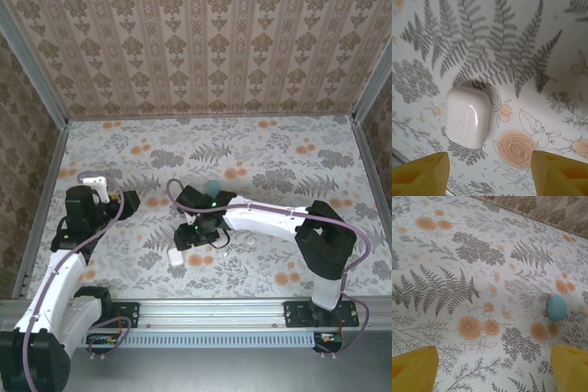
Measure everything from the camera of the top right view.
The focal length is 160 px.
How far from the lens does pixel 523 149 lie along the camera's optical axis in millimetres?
154

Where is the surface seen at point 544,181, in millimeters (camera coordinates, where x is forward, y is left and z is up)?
(74, -26, -39)

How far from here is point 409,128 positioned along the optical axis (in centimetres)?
20.7

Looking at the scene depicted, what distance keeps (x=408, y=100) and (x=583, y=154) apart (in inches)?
7.61

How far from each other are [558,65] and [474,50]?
7.2 centimetres

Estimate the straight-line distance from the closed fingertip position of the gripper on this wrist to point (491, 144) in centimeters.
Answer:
7.4

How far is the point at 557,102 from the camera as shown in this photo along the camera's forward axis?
13.1cm

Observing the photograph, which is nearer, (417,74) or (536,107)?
(536,107)

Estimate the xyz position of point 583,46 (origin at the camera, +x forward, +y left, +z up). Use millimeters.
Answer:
(113, -67, 37)

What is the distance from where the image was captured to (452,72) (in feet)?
0.522

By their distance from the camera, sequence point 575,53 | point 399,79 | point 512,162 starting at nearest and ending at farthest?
point 575,53 → point 512,162 → point 399,79

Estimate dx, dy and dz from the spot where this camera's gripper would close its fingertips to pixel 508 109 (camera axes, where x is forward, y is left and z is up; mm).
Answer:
(55, -17, 25)

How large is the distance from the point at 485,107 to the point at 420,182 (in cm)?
8.8

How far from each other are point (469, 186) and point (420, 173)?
14.9 centimetres

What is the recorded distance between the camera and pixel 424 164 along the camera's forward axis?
7.4cm

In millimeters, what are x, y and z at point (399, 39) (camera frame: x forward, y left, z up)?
(173, 100, 64)

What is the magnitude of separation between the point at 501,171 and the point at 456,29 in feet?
0.495

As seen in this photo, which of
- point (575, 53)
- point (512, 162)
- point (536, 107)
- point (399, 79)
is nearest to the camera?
point (575, 53)

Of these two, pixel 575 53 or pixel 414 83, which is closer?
pixel 575 53

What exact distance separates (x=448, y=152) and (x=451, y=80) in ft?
0.297

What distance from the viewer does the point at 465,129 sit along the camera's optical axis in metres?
0.148

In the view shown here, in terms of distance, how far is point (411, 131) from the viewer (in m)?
0.208

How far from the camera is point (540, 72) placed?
12.9 centimetres

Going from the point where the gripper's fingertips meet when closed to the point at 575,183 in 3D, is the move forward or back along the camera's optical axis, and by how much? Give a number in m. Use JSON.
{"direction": "back", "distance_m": 0.035}

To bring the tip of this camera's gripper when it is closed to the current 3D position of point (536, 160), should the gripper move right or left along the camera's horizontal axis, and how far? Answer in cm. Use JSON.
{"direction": "right", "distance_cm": 2.5}

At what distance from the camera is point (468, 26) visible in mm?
140
